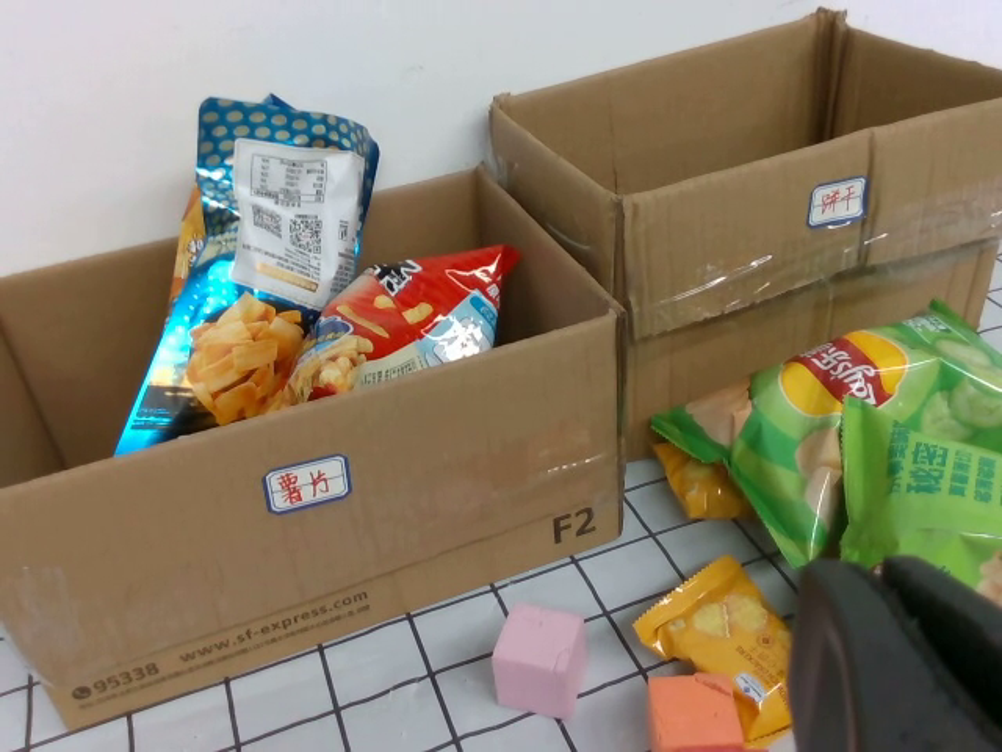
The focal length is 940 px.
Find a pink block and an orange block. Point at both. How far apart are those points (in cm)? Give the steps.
Pink block: pixel (540, 654), depth ≈ 44.3 cm
Orange block: pixel (691, 708), depth ≈ 40.8 cm
Gap across the image ≈ 6.4 cm
Depth gap = 44.3 − 40.8 = 3.5 cm
Distance = √(gap across the image² + depth gap²) = √(6.4² + 3.5²) = 7.3 cm
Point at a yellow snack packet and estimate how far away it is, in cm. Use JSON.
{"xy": [714, 622], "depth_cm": 45.4}
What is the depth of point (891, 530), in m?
0.417
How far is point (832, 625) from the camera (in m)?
0.097
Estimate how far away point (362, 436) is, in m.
0.431
